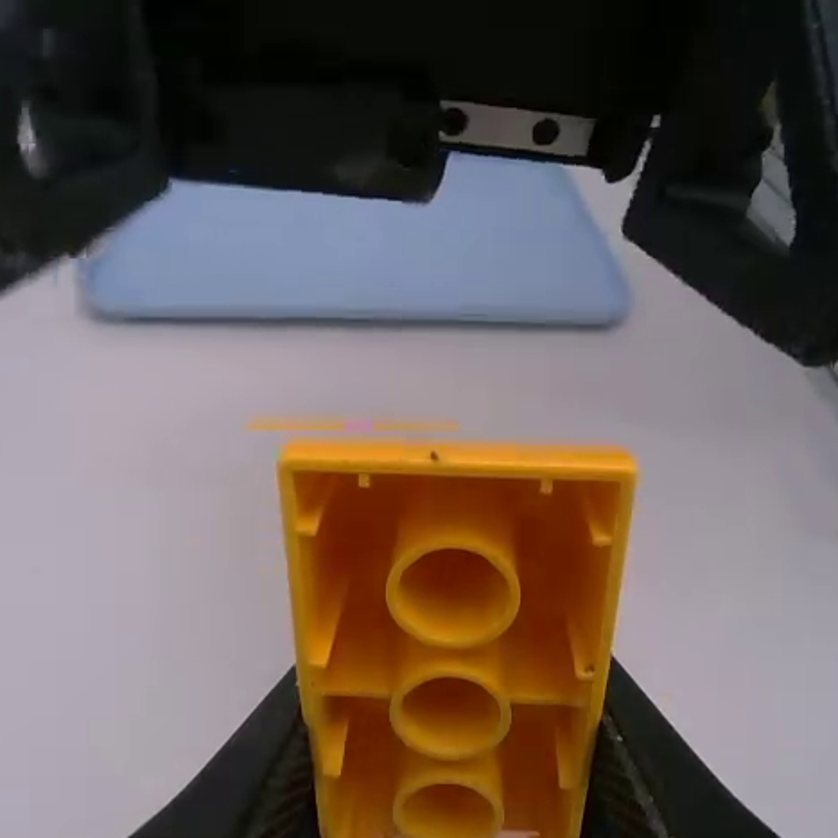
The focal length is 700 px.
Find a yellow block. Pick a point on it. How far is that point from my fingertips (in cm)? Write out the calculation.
Where the fingertips would meet: at (449, 691), depth ≈ 9.5 cm
Yellow block: at (456, 569), depth ≈ 7.4 cm
Forward = object depth − fingertip depth = 7.4 − 9.5 = -2.1 cm
Right of the fingertips ≈ 0.1 cm
Down from the fingertips ≈ -2.0 cm
Straight-line distance = √(forward² + right² + down²) = √((-2.1)² + 0.1² + (-2.0)²) = 2.9 cm
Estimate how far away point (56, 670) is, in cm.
28.3
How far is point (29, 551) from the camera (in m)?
0.322
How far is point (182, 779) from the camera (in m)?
0.258
